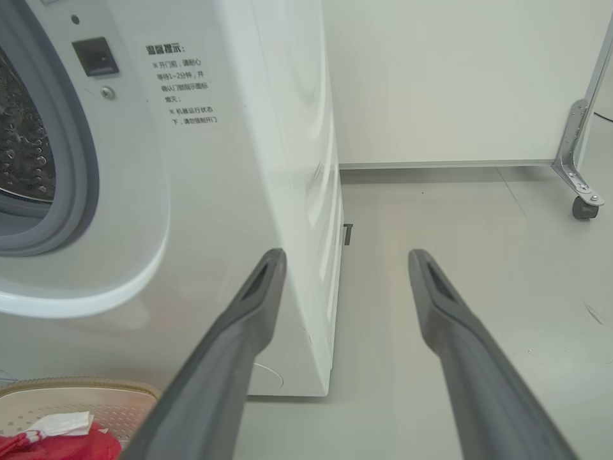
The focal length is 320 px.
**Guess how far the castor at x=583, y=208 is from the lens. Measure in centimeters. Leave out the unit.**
65.6

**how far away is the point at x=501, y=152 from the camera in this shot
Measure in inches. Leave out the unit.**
30.4

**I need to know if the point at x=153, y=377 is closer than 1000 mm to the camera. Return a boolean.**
True

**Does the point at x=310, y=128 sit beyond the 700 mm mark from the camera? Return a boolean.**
False

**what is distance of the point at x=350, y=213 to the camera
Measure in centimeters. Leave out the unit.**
82.4

